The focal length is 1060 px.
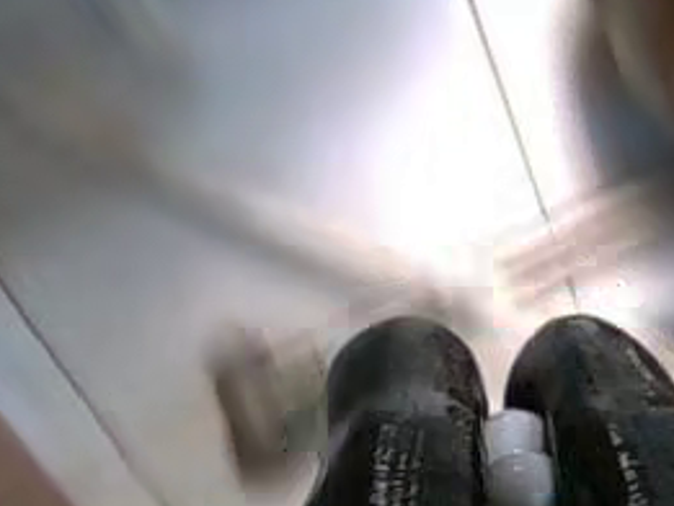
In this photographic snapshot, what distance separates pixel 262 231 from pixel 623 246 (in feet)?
0.610

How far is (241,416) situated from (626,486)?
46.5 centimetres

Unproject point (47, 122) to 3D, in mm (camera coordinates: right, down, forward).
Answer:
(-117, -52, 429)

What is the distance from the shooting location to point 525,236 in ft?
1.662

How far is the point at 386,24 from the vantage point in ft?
1.454

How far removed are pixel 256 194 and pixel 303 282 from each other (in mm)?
54

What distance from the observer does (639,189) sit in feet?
1.671

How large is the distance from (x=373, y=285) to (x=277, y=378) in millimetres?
68

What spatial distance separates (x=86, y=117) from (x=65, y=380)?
0.435 feet

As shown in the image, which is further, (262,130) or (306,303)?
(306,303)

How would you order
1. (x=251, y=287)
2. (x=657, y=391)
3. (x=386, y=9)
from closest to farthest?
(x=657, y=391)
(x=386, y=9)
(x=251, y=287)

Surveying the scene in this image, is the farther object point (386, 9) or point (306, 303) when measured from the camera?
point (306, 303)

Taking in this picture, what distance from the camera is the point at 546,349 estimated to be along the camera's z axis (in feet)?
0.298

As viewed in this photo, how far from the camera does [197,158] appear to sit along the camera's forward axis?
45.0cm

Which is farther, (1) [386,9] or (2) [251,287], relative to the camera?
(2) [251,287]

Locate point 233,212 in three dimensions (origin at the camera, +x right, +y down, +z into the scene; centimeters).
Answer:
(-4.6, -1.7, 46.7)

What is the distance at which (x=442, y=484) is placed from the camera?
0.223 ft

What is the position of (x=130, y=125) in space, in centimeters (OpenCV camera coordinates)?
(-8.5, -5.3, 43.7)

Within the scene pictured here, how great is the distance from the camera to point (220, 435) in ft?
1.728

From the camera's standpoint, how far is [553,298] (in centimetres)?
51.9

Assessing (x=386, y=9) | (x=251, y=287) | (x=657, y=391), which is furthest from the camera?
(x=251, y=287)

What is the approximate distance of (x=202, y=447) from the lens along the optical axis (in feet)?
1.733

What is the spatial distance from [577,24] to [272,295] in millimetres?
189
